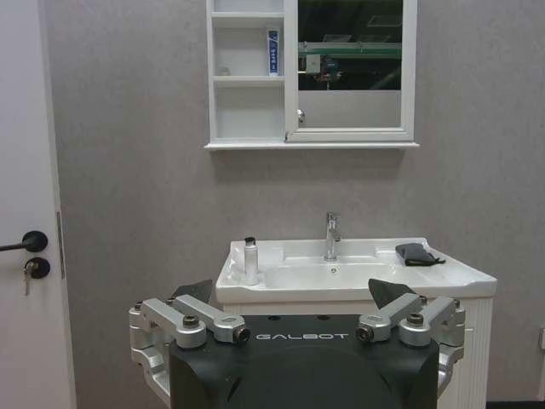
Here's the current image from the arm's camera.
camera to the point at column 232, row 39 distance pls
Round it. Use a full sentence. The point at column 232, row 39 lies at roughly 4ft from the camera.
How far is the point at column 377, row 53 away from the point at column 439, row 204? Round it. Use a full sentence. The point at column 377, row 53 and the point at column 439, row 204 sit about 2ft from each other.
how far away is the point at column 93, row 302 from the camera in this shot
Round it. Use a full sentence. The distance between the lens and the point at column 93, row 302 is 4ft.
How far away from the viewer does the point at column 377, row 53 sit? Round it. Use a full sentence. The point at column 377, row 53 appears at a camera distance of 4ft.
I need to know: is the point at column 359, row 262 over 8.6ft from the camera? no
